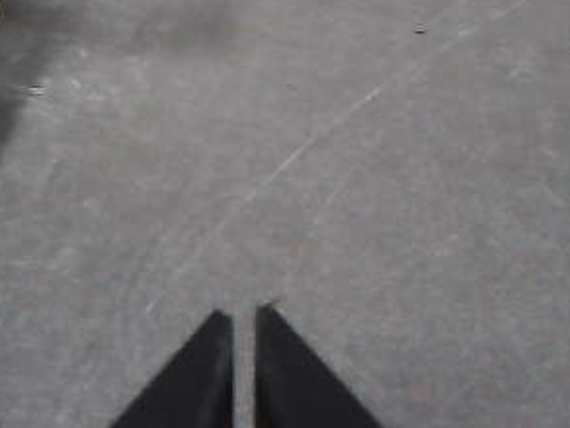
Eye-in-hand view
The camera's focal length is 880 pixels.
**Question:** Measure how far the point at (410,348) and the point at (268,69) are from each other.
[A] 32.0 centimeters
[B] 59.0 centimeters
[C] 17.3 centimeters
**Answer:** [C]

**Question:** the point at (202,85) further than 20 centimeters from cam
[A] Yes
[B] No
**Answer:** [A]

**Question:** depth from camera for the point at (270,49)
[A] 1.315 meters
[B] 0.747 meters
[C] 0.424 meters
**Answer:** [C]

